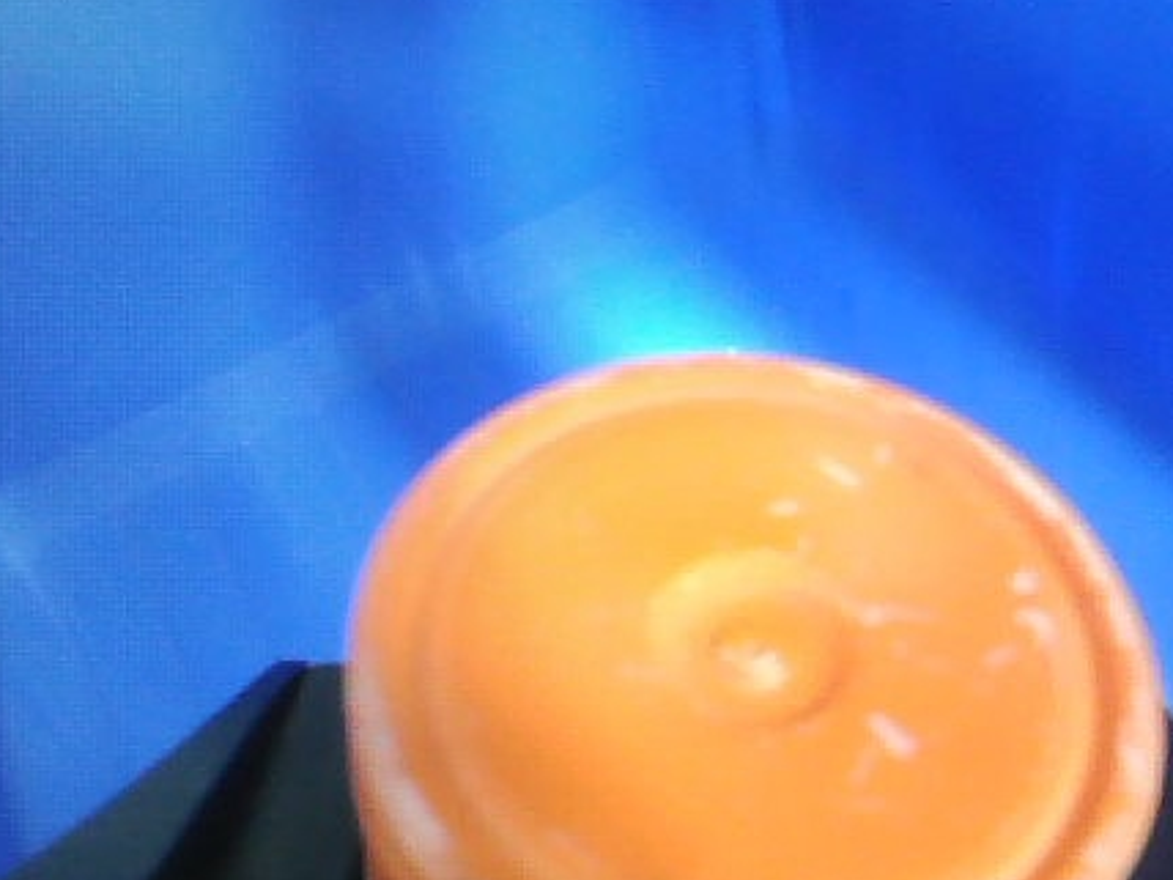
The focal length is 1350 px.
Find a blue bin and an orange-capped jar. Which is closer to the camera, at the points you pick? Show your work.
Blue bin: at (300, 105), depth: about 35.4 cm
Orange-capped jar: at (760, 727), depth: about 7.8 cm
Compare the depths: 7.8 < 35.4
Closer: orange-capped jar
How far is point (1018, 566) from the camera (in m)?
0.086
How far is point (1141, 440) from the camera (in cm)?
34.0
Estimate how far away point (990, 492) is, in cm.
9.0
